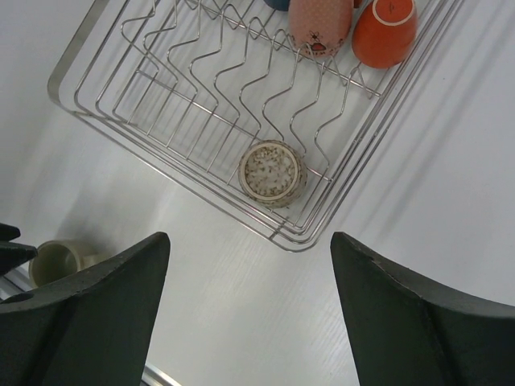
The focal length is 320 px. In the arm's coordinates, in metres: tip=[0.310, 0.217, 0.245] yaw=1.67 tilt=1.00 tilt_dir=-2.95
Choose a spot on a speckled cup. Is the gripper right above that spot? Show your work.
Speckled cup: pixel (286, 195)
Going straight down, the gripper lands at: (279, 236)
Gap right in the image ≈ 0.011 m
Gap up in the image ≈ 0.041 m
Image right, in the arm's axes = (cos(yaw), sin(yaw)) = (cos(1.67), sin(1.67)) = (-0.099, 0.995)
Image up, in the arm's axes = (-sin(yaw), cos(yaw)) = (-0.995, -0.099)
Move = gap right × image right + gap up × image up = 0.011 × (-0.099, 0.995) + 0.041 × (-0.995, -0.099) = (-0.042, 0.007) m
Goal = tip + move = (0.310, 0.217) + (-0.042, 0.007) = (0.268, 0.224) m
Length of the move = √((-0.042)² + 0.007²) = 0.043 m
Lined up (within 0.02 m)? 0.043 ≥ 0.02, so no
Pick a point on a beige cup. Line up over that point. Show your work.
Beige cup: pixel (59, 259)
Going straight down, the gripper lands at: (279, 236)
Gap right in the image ≈ -0.272 m
Gap up in the image ≈ -0.030 m
Image right, in the arm's axes = (cos(yaw), sin(yaw)) = (cos(1.67), sin(1.67)) = (-0.099, 0.995)
Image up, in the arm's axes = (-sin(yaw), cos(yaw)) = (-0.995, -0.099)
Move = gap right × image right + gap up × image up = -0.272 × (-0.099, 0.995) + (-0.030) × (-0.995, -0.099) = (0.057, -0.268) m
Goal = tip + move = (0.310, 0.217) + (0.057, -0.268) = (0.367, -0.051) m
Length of the move = √(0.057² + (-0.268)²) = 0.274 m
Lined up before the move (within 0.02 m)? 0.274 ≥ 0.02, so no
